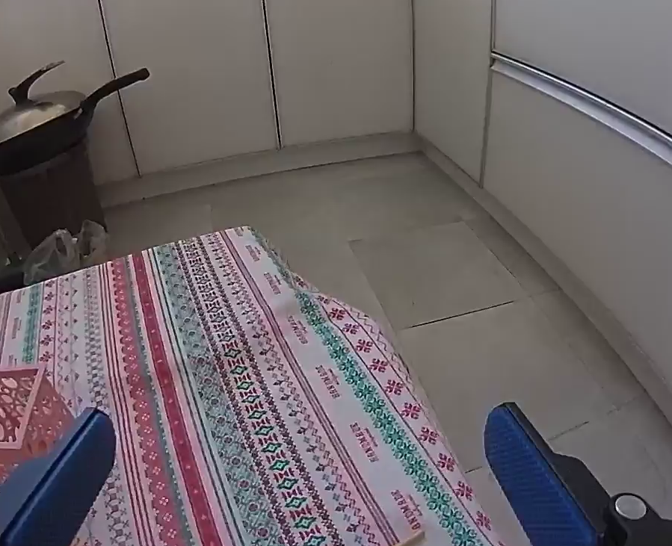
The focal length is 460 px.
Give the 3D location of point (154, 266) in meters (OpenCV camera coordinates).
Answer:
(-0.221, -0.009, 0.532)

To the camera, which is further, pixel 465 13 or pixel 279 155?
pixel 279 155

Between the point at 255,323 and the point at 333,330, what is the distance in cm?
7.6

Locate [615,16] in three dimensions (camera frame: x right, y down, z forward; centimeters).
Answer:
(40.7, -36.5, 49.4)

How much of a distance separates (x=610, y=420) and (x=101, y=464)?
0.744 metres

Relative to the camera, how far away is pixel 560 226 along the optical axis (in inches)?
30.63

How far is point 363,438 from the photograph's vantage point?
34.8 centimetres

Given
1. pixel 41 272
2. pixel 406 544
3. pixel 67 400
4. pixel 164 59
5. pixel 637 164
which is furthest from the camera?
pixel 164 59

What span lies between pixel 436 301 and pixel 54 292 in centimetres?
65.2

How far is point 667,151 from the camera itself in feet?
1.597

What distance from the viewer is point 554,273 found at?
87.3cm

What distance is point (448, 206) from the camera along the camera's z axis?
113.4 centimetres

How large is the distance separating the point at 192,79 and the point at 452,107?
0.656 metres

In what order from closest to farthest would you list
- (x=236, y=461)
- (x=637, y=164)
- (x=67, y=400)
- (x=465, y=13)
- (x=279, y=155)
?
1. (x=236, y=461)
2. (x=67, y=400)
3. (x=637, y=164)
4. (x=465, y=13)
5. (x=279, y=155)

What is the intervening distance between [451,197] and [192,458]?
995 millimetres

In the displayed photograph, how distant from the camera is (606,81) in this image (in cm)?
56.1

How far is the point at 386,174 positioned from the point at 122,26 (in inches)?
32.25

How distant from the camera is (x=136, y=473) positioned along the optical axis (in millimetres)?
320

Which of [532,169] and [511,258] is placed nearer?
[532,169]

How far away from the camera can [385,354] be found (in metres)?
0.419

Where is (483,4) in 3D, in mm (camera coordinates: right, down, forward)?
(312, -550, 799)

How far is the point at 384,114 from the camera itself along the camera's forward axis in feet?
4.161

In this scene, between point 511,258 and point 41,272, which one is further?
point 511,258
